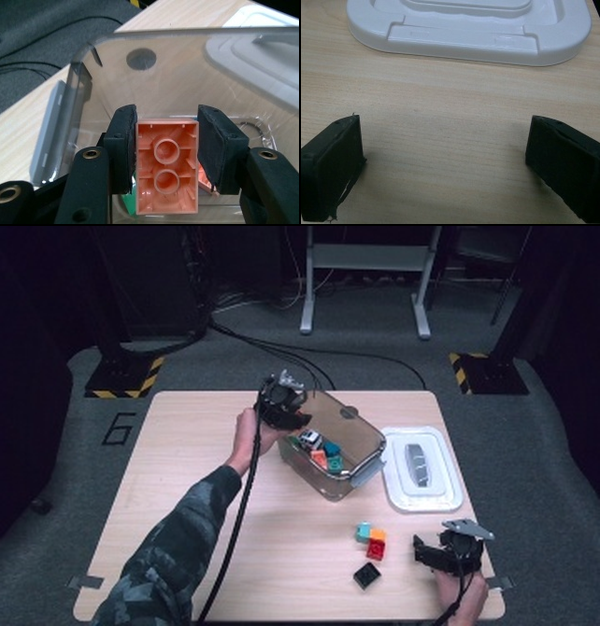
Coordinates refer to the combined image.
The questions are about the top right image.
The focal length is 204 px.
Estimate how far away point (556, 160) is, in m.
0.071
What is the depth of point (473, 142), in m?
0.104
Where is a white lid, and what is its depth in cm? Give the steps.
Position in the image: (471, 28)
Endpoints: (351, 33), (589, 33)
Span in the image = 589 − 351 = 238 px
Real span ≈ 15.1 cm
Depth = focal length × real span / span in the image = 204 × 15.1 / 238 = 12.9 cm
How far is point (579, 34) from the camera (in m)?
0.124
